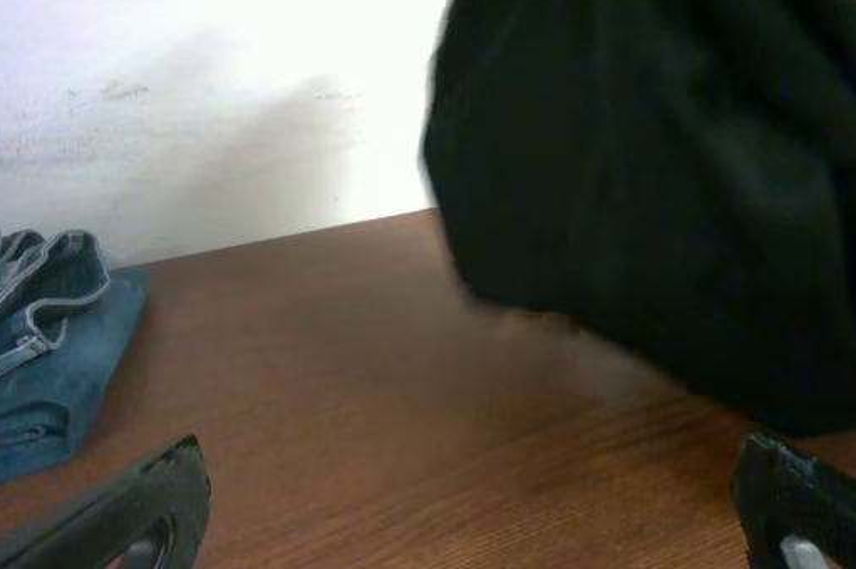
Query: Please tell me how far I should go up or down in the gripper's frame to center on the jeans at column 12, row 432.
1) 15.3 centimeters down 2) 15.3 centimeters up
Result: 1
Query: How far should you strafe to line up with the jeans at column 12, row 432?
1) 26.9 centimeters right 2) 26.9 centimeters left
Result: 2
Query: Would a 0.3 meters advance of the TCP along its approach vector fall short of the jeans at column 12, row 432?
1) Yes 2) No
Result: 2
